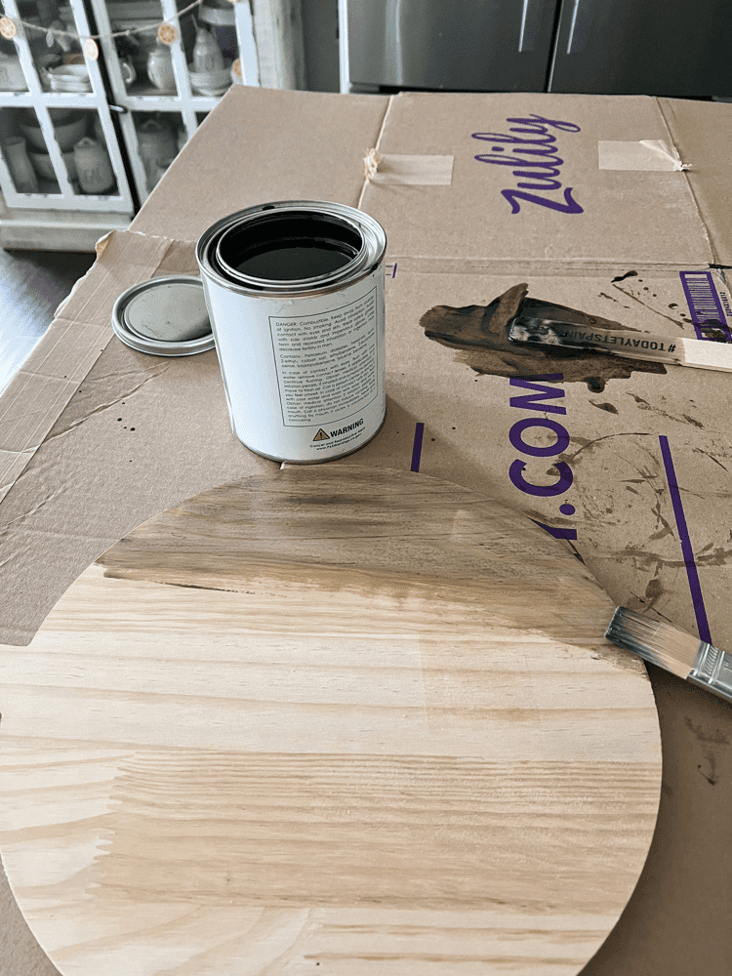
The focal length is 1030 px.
Edge to edge, how wide is the paint can lid?
That'd be about 0.075 m.
What's the actual width across the paint can at <298, 325>?
Looks like 0.108 m.
What depth would a depth sensor at the camera report for the paint can at <298, 325>?
About 0.619 m.
